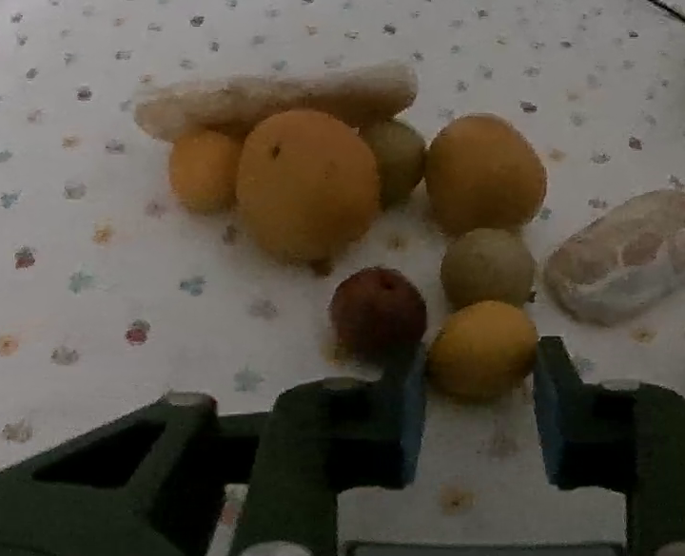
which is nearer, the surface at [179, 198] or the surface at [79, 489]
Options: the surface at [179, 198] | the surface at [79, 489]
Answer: the surface at [79, 489]
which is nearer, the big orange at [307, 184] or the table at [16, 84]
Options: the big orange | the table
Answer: the big orange
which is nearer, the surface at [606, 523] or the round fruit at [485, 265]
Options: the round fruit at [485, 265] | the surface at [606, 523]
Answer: the surface at [606, 523]
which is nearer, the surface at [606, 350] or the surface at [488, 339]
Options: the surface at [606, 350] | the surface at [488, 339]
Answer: the surface at [488, 339]
